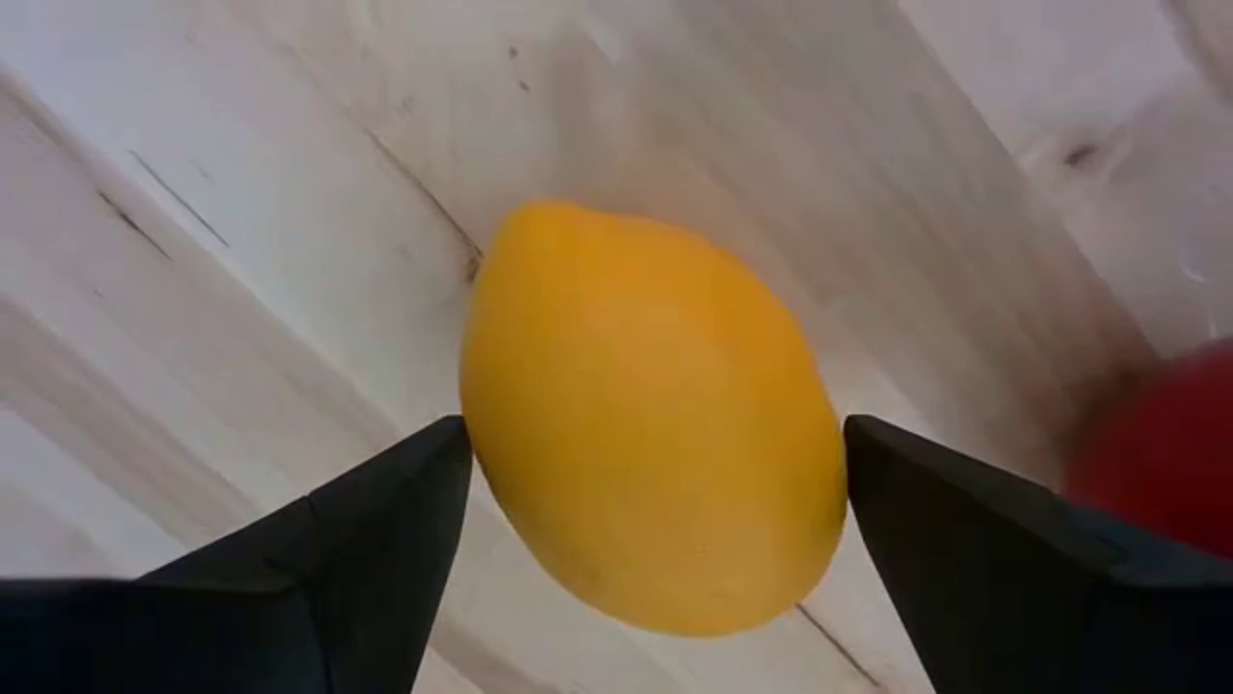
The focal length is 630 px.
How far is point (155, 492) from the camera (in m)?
0.162
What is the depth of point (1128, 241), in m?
0.120
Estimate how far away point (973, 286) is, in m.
0.125
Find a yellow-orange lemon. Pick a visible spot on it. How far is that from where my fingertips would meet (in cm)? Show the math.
Where the fingertips would meet: at (675, 449), depth: about 10.9 cm
Yellow-orange lemon: at (655, 417), depth: about 8.9 cm
Forward = object depth - fingertip depth = 8.9 - 10.9 = -2.0 cm
Right of the fingertips: about -0.5 cm
Down from the fingertips: about -0.8 cm
Straight-line distance = sqrt(forward^2 + right^2 + down^2) = sqrt((-2.0)^2 + (-0.5)^2 + (-0.8)^2) = 2.2 cm
